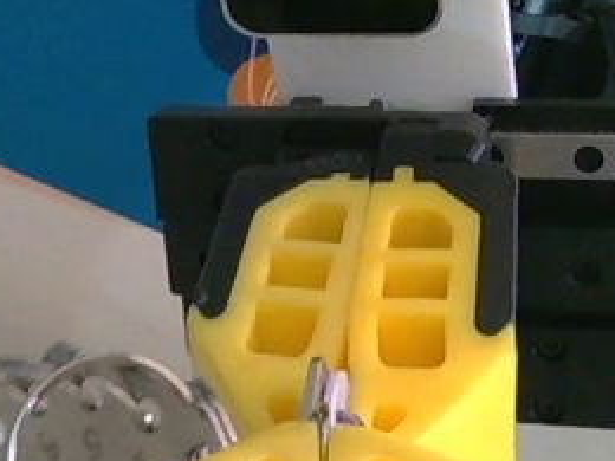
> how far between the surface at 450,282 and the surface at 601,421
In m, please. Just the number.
0.071
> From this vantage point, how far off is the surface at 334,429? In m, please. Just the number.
0.092
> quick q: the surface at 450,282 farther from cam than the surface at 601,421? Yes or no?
No
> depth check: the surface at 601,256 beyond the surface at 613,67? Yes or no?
No
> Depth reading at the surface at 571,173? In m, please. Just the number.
0.190
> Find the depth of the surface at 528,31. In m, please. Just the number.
0.242
